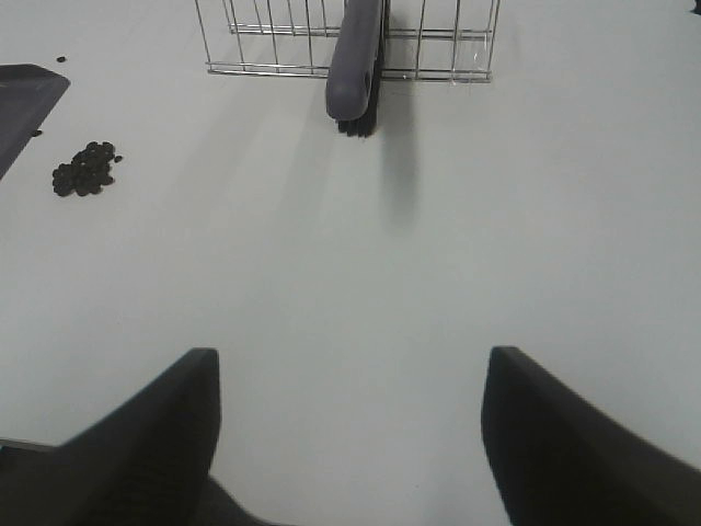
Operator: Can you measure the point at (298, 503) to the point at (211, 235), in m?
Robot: around 0.219 m
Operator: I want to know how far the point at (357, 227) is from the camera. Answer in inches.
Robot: around 17.5 in
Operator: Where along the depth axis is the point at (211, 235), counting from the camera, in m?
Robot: around 0.446 m
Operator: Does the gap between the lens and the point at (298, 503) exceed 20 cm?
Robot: yes
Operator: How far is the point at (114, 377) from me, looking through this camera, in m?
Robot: around 0.370 m
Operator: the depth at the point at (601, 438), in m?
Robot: around 0.081 m
